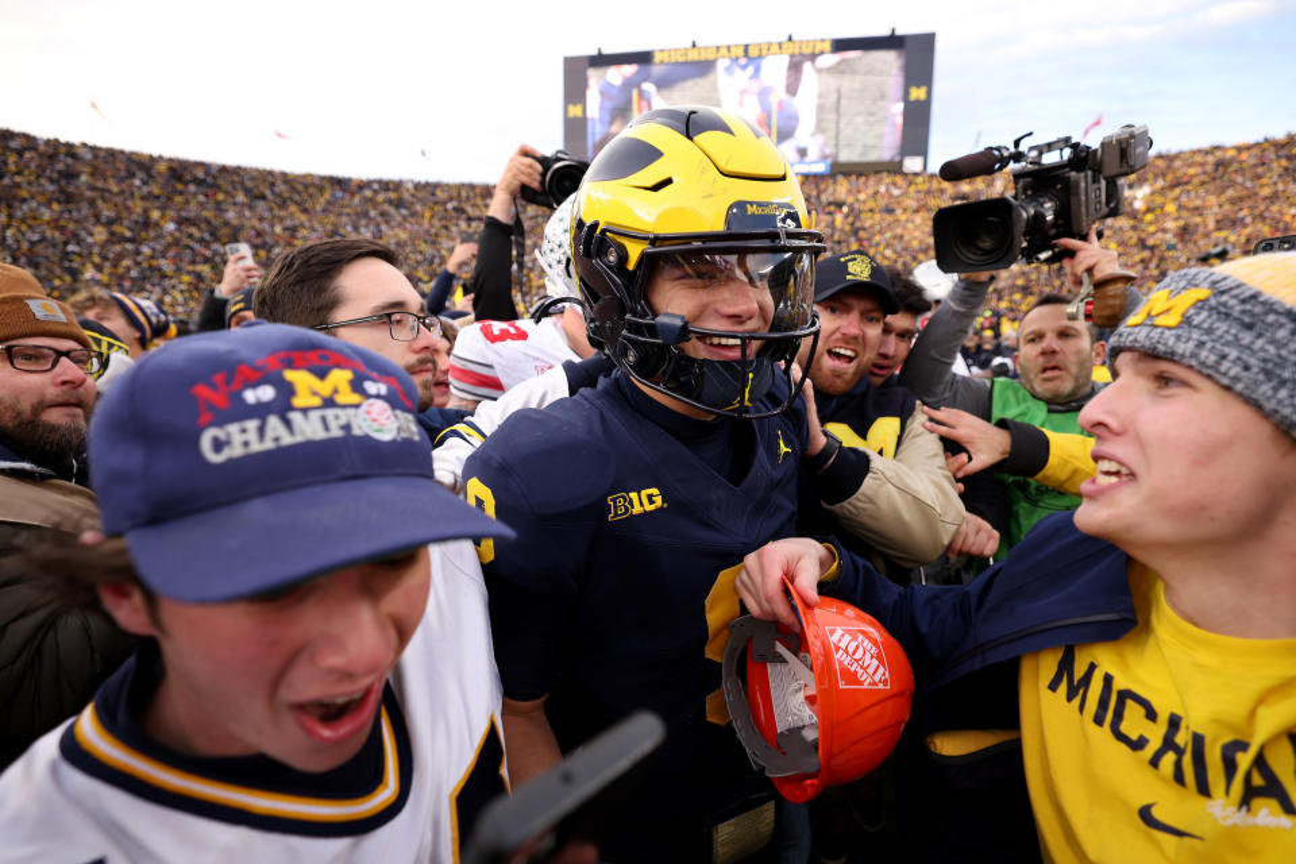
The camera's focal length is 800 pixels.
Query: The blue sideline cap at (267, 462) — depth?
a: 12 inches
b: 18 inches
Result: b
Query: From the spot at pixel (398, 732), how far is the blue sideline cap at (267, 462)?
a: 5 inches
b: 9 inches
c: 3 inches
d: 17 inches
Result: b
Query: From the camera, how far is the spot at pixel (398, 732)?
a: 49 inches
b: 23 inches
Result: b
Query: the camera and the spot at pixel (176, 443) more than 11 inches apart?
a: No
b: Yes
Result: b
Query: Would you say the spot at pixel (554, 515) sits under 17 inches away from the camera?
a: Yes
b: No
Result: b
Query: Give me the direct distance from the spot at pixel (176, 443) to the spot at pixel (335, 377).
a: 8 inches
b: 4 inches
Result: b
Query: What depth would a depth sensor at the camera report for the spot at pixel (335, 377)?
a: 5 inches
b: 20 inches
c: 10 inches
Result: b
